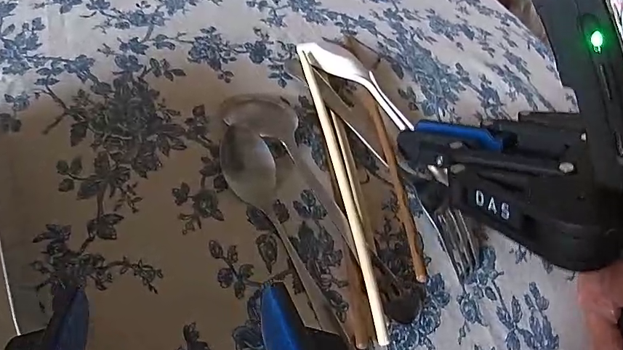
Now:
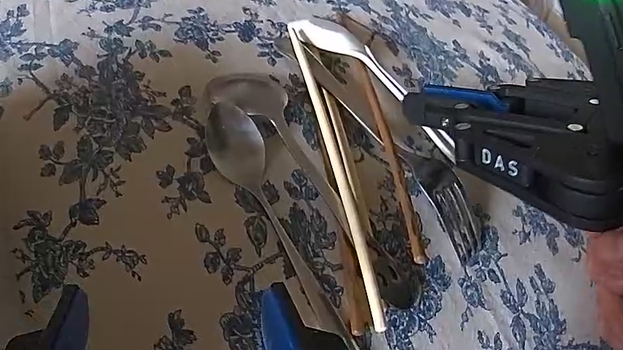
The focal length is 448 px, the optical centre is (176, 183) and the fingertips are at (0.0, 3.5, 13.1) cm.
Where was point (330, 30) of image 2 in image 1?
[337, 54]
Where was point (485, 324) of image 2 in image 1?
[482, 339]
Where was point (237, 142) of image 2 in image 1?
[250, 165]
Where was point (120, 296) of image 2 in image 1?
[137, 309]
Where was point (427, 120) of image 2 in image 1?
[421, 157]
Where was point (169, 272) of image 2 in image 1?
[184, 286]
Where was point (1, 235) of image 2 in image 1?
[20, 248]
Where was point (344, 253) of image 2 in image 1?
[350, 270]
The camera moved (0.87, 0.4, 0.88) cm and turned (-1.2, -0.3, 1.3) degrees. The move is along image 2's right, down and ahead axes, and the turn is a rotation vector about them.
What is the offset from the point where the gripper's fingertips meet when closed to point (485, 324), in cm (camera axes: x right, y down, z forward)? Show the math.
Same point in image 1: (482, 339)
Lens distortion: too large to triangulate
Depth ≈ 16.8 cm
Right of the camera ≈ 14.7 cm
Down from the camera ≈ 6.7 cm
Offset = (right, down, depth) − fingertips = (14.7, 6.7, 16.8) − (0.0, 3.5, 13.1) = (14.7, 3.2, 3.7) cm
Between the fingers? no
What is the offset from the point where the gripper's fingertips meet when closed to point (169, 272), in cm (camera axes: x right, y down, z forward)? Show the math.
Same point in image 1: (184, 286)
Lens distortion: small
Without the rotation = (184, 286) rotated by (1.2, 0.3, -1.3) degrees = (189, 276)
Parallax in x = 189 − 169 = 20 px
Pixels from centre = 189 − 176 = 13 px
Depth = (focal length × move right − pixels from centre × move ahead) ÷ parallax = (448 × 0.87 − 13 × 0.88) ÷ 20 = (389.76 − 11.44) ÷ 20 = 378.32 ÷ 20 = 18.9 cm
Right of the camera = (x − centre x) × depth ÷ focal length = (169 − 176) × 18.9 ÷ 448 = -0.3 cm
Down from the camera = (y − centre y) × depth ÷ focal length = (272 − 183) × 18.9 ÷ 448 = 3.8 cm
Offset = (right, down, depth) − fingertips = (-0.3, 3.8, 18.9) − (0.0, 3.5, 13.1) = (-0.3, 0.3, 5.8) cm
Between the fingers? no
